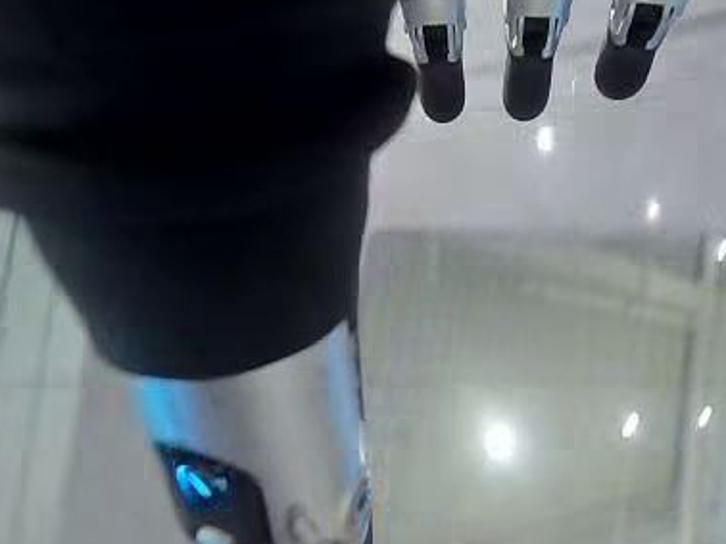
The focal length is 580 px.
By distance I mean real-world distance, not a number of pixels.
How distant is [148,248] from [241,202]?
0.040 feet

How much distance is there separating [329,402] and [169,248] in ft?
0.127

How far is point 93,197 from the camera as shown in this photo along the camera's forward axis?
0.213 ft

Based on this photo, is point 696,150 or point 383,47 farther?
point 696,150

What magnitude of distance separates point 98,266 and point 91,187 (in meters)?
0.011

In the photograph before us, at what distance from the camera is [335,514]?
0.102 meters

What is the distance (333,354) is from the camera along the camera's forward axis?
9.3cm

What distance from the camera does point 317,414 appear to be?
0.096 meters

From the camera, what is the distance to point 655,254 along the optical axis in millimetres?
558

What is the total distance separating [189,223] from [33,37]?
0.023 metres

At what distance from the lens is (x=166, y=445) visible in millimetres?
98

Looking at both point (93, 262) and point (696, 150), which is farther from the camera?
point (696, 150)

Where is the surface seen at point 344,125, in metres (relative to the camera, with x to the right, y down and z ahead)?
(-0.002, -0.017, 0.069)

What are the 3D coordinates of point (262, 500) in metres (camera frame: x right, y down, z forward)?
(-0.016, 0.036, 0.097)

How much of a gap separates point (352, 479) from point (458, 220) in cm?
71.8

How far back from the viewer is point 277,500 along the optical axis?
3.84 inches

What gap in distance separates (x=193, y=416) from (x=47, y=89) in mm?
50

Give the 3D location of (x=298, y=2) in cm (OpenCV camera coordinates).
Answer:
(-0.6, -2.6, 5.7)

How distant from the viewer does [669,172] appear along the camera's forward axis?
549 mm

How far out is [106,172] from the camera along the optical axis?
0.210 ft

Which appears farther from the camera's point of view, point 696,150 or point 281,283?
point 696,150
